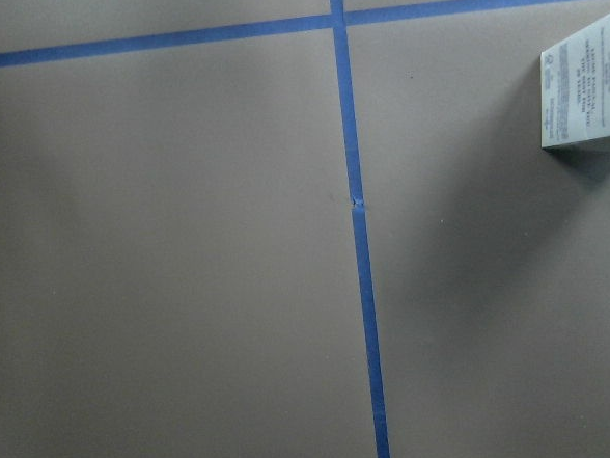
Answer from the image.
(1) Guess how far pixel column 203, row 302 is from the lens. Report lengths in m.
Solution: 0.370 m
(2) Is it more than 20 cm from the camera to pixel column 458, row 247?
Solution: yes
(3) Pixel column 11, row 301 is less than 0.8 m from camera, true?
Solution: yes
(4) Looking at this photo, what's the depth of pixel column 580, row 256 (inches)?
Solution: 14.5 in
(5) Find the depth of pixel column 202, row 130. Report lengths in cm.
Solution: 35.8 cm
